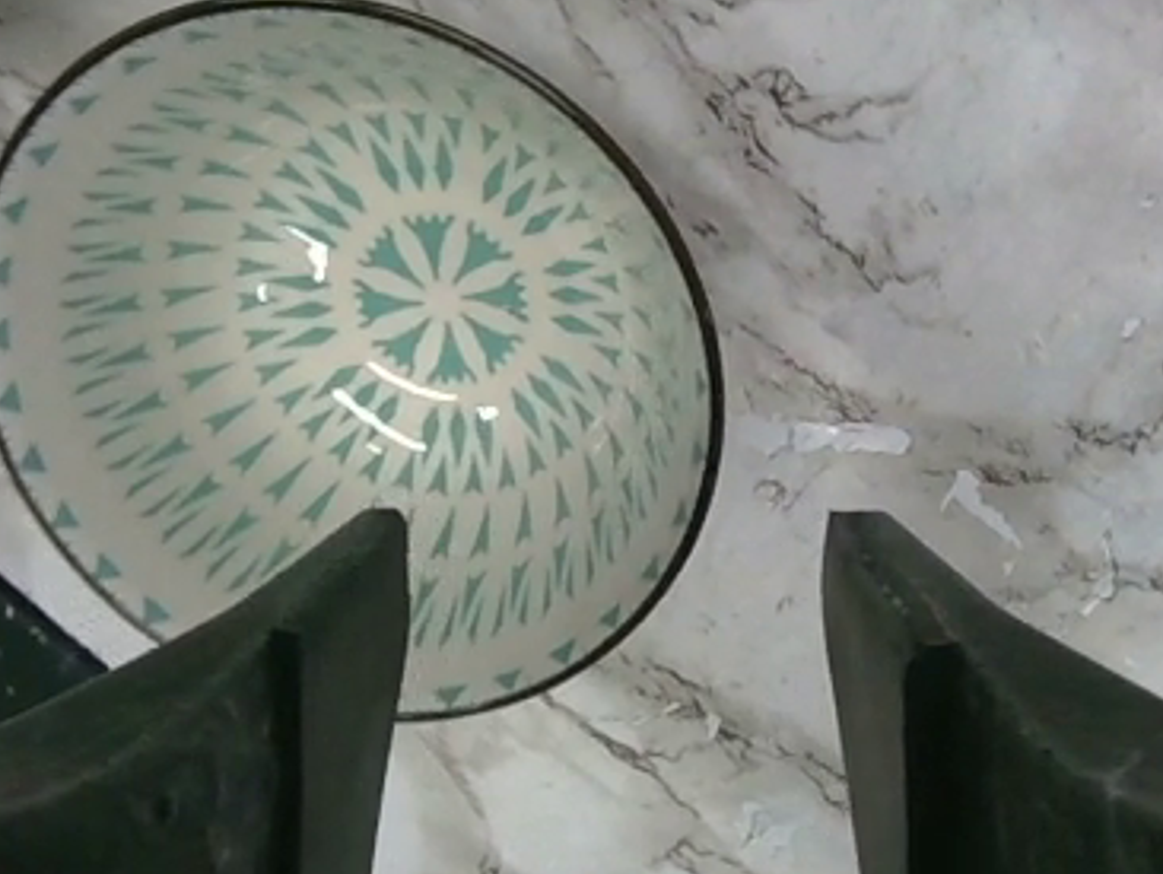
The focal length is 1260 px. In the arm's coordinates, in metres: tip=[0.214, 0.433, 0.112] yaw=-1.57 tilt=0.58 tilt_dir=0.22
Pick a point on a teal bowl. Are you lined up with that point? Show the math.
Teal bowl: pixel (351, 354)
Where the gripper would land: (698, 316)
Gap right in the picture ≈ -0.064 m
Gap up in the picture ≈ -0.006 m
Picture right, in the arm's axes = (cos(yaw), sin(yaw)) = (cos(-1.57), sin(-1.57)) = (0.001, -1.000)
Picture up, in the arm's axes = (-sin(yaw), cos(yaw)) = (1.000, 0.001)
Move = gap right · picture right + gap up · picture up = -0.064 · (0.001, -1.000) + (-0.006) · (1.000, 0.001) = (-0.006, 0.064) m
New position = tip + move = (0.214, 0.433) + (-0.006, 0.064) = (0.208, 0.497) m
Length of the move = √((-0.006)² + 0.064²) = 0.064 m
Lined up (within 0.02 m)? 0.064 ≥ 0.02, so no
